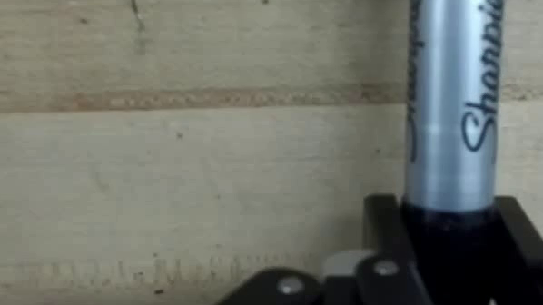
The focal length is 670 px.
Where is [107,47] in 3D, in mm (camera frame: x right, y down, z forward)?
(-43, -28, 183)

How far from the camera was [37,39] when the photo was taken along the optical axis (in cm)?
18.2

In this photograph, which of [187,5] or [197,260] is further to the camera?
[197,260]

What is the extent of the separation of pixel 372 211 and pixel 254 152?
48mm

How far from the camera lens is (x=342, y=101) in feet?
0.611

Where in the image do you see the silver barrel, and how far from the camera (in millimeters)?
[456,63], 143 millimeters

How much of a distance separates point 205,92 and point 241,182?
1.11 inches

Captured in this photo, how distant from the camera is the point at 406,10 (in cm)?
17.8

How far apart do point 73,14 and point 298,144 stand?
69 millimetres

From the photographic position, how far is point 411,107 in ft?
0.499

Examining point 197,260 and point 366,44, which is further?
point 197,260

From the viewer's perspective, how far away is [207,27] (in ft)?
0.593

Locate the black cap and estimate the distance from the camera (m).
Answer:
(451, 258), 0.149 m

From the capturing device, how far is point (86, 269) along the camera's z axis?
20.3 cm

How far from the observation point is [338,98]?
186 millimetres

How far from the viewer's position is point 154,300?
0.676ft

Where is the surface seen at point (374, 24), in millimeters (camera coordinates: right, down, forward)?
(28, -35, 180)

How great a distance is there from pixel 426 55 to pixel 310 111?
48 millimetres

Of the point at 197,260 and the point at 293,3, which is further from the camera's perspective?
the point at 197,260
